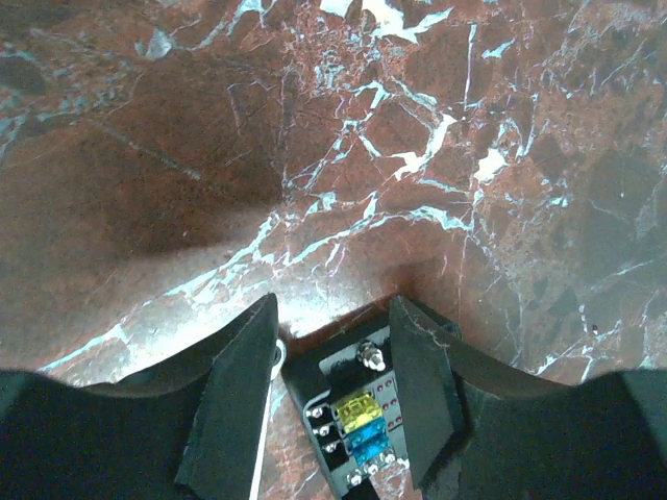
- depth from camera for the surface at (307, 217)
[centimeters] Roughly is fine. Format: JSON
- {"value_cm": 18}
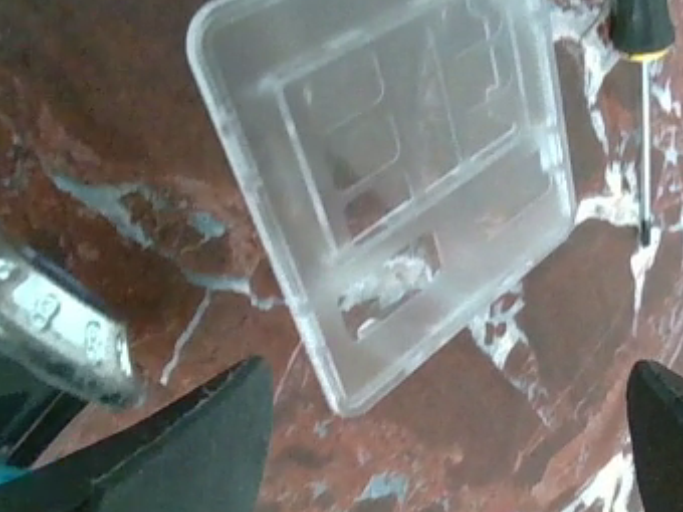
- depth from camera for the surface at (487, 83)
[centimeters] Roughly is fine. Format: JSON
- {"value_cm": 20}
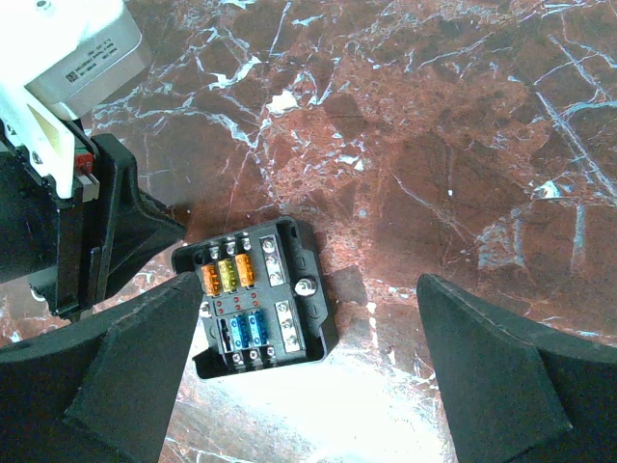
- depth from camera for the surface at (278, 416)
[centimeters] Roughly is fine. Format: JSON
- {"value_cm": 25}
